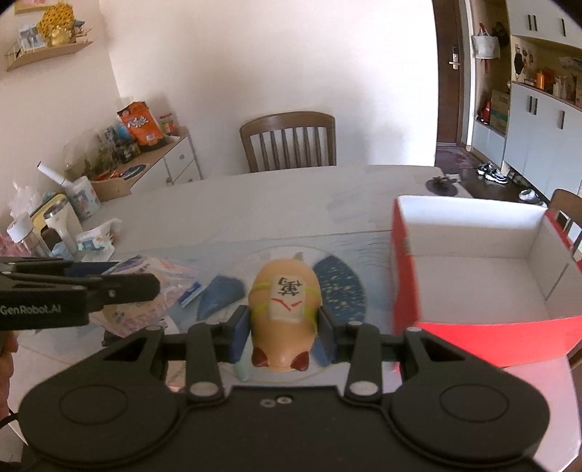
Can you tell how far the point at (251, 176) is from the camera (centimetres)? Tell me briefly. Around 71.9 cm.
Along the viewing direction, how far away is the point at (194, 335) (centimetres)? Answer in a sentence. That's 8.5 cm.
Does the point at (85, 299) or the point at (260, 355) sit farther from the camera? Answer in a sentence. The farther one is the point at (260, 355).
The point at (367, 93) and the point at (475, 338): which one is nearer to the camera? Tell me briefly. Looks like the point at (475, 338).
